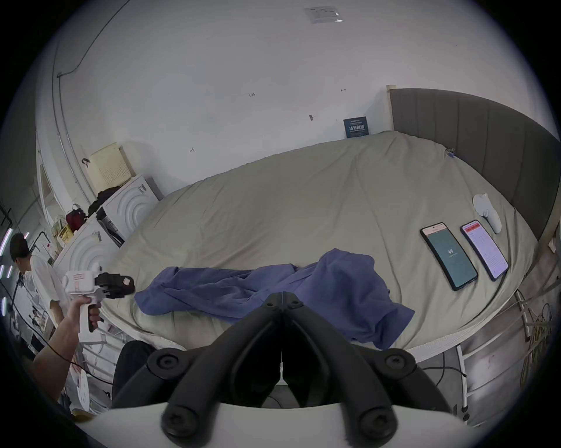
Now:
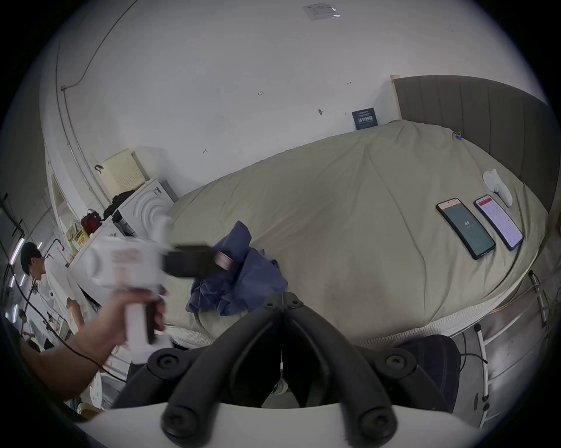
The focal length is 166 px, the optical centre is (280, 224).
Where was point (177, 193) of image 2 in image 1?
[162, 191]
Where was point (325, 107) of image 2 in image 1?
[317, 113]
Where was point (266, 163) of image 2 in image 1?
[252, 167]
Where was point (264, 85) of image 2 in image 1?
[256, 87]
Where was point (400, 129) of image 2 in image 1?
[391, 141]
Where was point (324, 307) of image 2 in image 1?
hidden
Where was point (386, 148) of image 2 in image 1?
[374, 162]
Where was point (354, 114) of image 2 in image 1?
[346, 121]
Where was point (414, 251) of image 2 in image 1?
[391, 279]
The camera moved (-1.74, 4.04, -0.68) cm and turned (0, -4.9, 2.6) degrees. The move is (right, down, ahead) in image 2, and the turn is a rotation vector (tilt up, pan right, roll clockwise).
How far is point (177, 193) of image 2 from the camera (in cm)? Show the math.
In image 1: (162, 191)
Lens distortion: too large to triangulate
Depth by eye ≈ 156.2 cm
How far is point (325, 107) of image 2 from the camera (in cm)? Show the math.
In image 1: (317, 113)
Lens distortion: too large to triangulate
Depth by eye ≈ 95.2 cm
